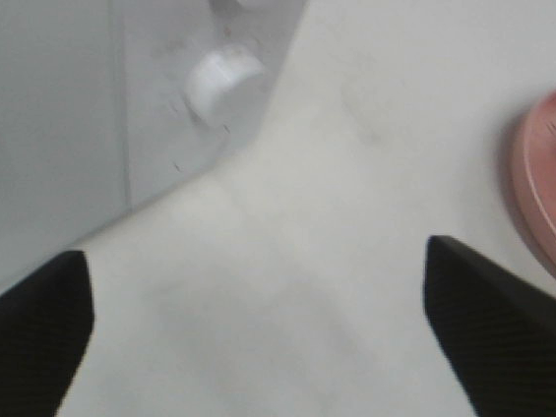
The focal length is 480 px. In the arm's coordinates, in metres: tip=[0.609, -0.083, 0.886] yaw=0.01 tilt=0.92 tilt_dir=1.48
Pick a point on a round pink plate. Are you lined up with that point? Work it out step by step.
Round pink plate: pixel (545, 147)
Where the gripper would land if lowered vertically: (212, 377)
Offset right in the picture ~ 0.252 m
Offset up in the picture ~ 0.173 m
Picture right, in the arm's axes = (cos(yaw), sin(yaw)) = (cos(0.01), sin(0.01)) = (1.000, 0.010)
Picture up, in the arm's axes = (-sin(yaw), cos(yaw)) = (-0.010, 1.000)
Move = offset right * picture right + offset up * picture up = 0.252 * (1.000, 0.010) + 0.173 * (-0.010, 1.000) = (0.250, 0.176) m
Goal = tip + move = (0.609, -0.083) + (0.250, 0.176) = (0.859, 0.093) m
Distance to move = sqrt(0.250**2 + 0.176**2) = 0.306 m
Lined up (within 0.02 m)? 0.306 >= 0.02, so no
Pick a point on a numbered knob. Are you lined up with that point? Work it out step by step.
Numbered knob: pixel (226, 80)
Where the gripper would land if lowered vertically: (212, 377)
Offset right in the picture ~ -0.008 m (measured in the arm's xy plane; from this camera angle, the point appears right of the landing spot)
Offset up in the picture ~ 0.101 m
Picture right, in the arm's axes = (cos(yaw), sin(yaw)) = (cos(0.01), sin(0.01)) = (1.000, 0.010)
Picture up, in the arm's axes = (-sin(yaw), cos(yaw)) = (-0.010, 1.000)
Move = offset right * picture right + offset up * picture up = -0.008 * (1.000, 0.010) + 0.101 * (-0.010, 1.000) = (-0.009, 0.101) m
Goal = tip + move = (0.609, -0.083) + (-0.009, 0.101) = (0.600, 0.018) m
Distance to move = sqrt((-0.009)**2 + 0.101**2) = 0.101 m
Lined up (within 0.02 m)? 0.101 >= 0.02, so no
